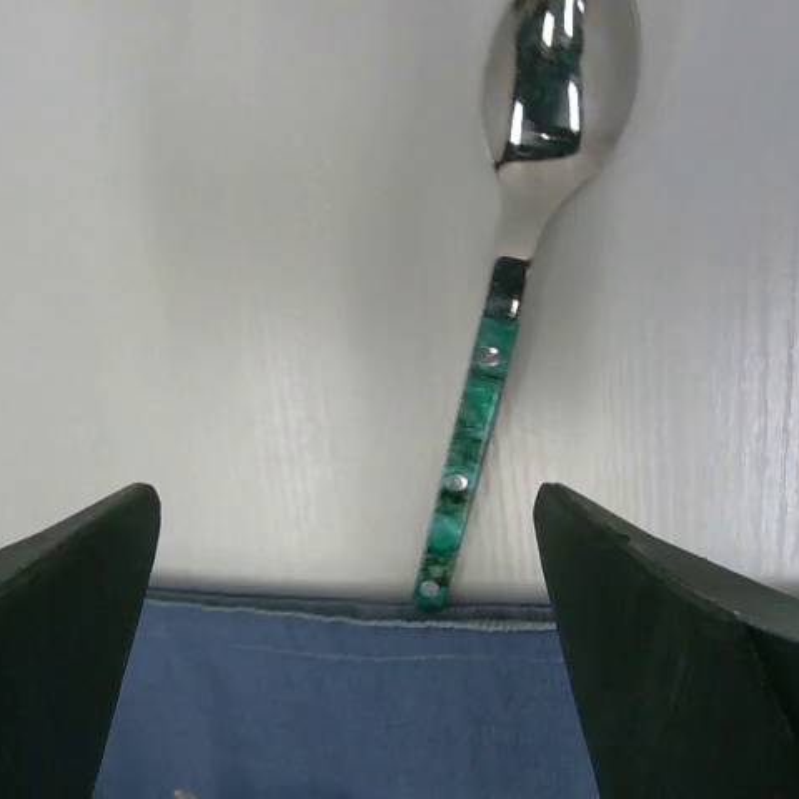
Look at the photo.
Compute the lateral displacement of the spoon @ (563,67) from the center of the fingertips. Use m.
0.062 m right
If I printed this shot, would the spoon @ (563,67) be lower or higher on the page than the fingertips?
Higher
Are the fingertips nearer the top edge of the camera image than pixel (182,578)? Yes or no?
Yes
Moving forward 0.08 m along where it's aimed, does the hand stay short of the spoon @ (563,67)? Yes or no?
Yes
